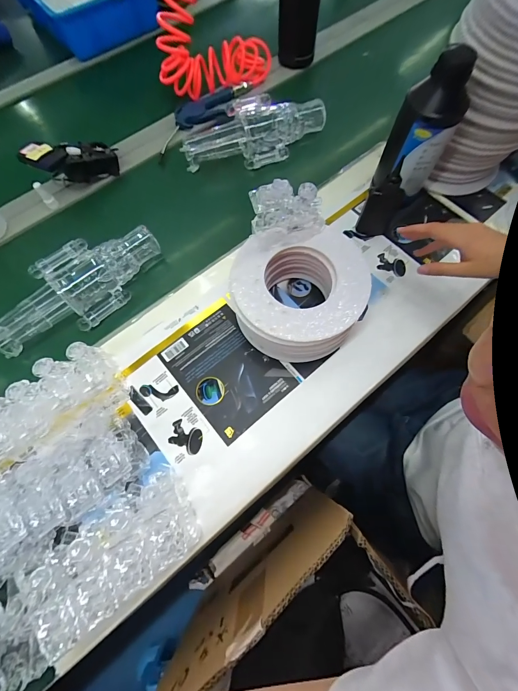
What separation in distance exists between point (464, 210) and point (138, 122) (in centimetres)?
97.4

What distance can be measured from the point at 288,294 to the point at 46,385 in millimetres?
373

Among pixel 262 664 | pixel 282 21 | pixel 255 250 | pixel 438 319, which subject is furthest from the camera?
pixel 282 21

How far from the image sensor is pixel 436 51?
0.874 m

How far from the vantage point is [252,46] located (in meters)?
0.664

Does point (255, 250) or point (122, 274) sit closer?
point (255, 250)

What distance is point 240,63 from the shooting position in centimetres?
67.2

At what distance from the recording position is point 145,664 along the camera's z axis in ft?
3.009

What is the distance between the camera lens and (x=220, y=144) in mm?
607

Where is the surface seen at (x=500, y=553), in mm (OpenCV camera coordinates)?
(151, 130, 191)

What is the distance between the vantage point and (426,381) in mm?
595

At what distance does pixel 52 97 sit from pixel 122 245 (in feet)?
2.371

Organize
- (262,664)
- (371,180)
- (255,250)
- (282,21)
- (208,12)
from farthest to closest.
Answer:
(208,12) → (282,21) → (371,180) → (255,250) → (262,664)

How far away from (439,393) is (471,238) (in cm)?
30.5

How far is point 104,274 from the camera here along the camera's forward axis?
50.7 cm

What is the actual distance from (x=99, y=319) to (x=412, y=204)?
599mm

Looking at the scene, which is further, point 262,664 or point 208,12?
point 208,12

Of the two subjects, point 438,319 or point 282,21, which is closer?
point 438,319

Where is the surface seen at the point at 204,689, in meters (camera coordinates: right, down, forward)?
(-0.051, 0.321, 0.285)

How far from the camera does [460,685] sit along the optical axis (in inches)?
6.10

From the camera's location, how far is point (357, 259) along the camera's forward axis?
54.2 cm

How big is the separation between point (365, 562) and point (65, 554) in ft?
1.160

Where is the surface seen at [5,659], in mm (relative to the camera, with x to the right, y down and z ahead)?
(-279, 347, 336)
